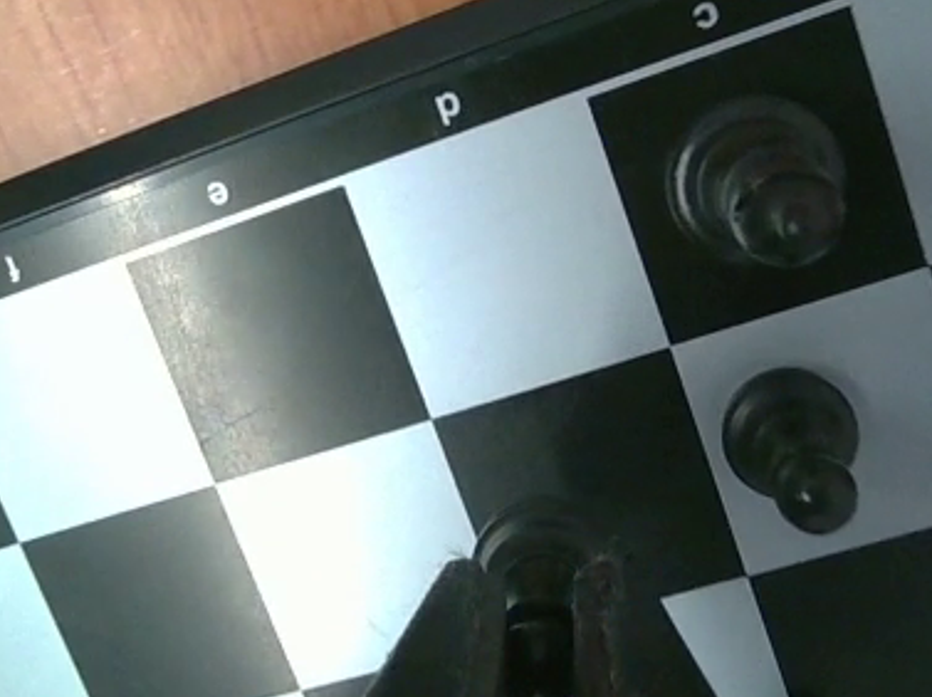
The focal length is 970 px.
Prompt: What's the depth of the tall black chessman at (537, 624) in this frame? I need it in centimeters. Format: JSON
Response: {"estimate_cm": 8.8}

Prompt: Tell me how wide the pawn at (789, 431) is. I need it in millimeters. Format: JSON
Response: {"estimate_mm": 15}

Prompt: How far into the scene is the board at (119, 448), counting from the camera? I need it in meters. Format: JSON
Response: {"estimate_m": 0.130}

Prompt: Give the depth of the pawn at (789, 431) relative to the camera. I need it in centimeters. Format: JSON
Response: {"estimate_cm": 10.7}

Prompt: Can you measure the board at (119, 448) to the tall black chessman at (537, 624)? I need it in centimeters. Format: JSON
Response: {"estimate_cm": 7.0}

